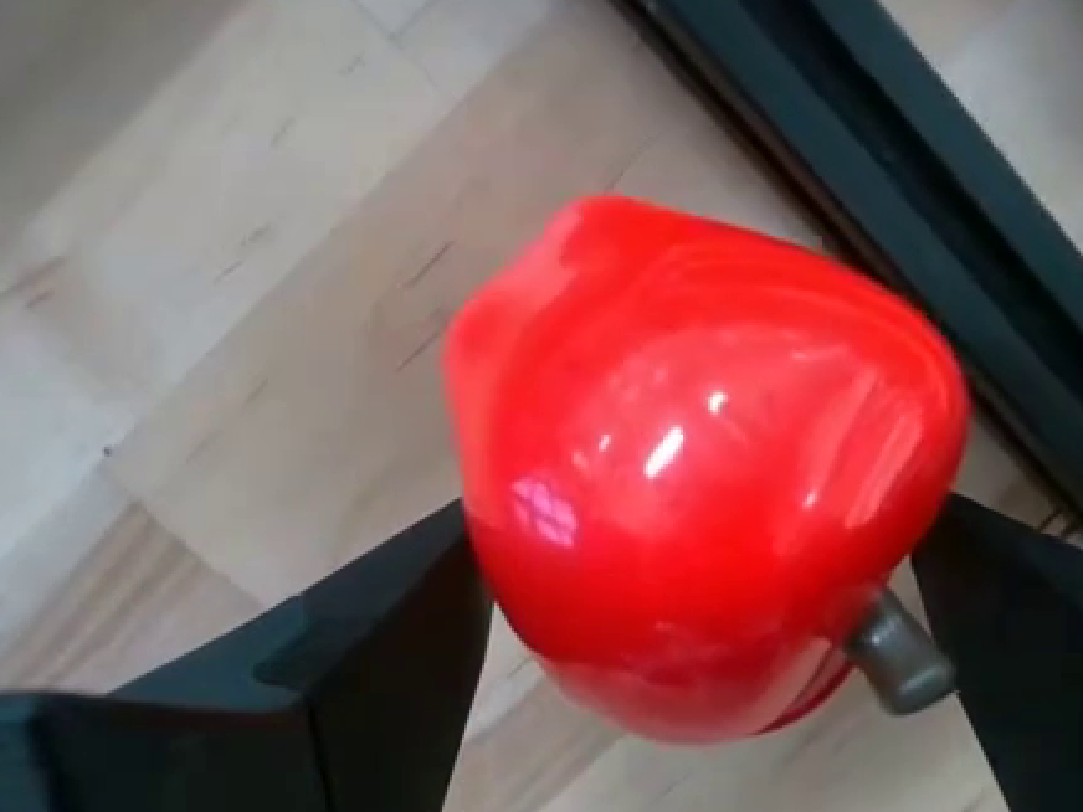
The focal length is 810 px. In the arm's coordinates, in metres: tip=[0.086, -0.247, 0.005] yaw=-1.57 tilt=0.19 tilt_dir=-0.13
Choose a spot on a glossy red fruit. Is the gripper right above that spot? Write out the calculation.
Glossy red fruit: at (709, 396)
Spot straight below the gripper: (716, 527)
Error right in the image ≈ -0.005 m
Error up in the image ≈ 0.023 m
Image right, in the arm's axes = (cos(yaw), sin(yaw)) = (cos(-1.57), sin(-1.57)) = (0.001, -1.000)
Image up, in the arm's axes = (-sin(yaw), cos(yaw)) = (1.000, 0.001)
Move = error right * image right + error up * image up = -0.005 * (0.001, -1.000) + 0.023 * (1.000, 0.001) = (0.023, 0.005) m
New position = tip + move = (0.086, -0.247) + (0.023, 0.005) = (0.109, -0.242) m
Distance to move = sqrt(0.023^2 + 0.005^2) = 0.024 m
Lined up (within 0.02 m)? 0.024 >= 0.02, so no
